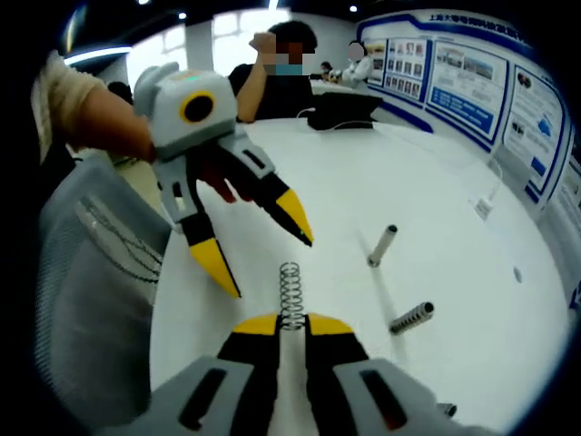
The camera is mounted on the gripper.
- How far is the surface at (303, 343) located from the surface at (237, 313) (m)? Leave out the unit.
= 0.068
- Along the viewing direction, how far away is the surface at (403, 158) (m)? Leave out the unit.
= 0.406
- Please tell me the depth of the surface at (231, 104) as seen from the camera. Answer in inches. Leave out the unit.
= 5.0
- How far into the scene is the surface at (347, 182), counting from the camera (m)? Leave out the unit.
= 0.314
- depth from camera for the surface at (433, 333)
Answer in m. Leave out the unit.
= 0.137
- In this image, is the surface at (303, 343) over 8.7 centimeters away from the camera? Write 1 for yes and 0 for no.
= 1
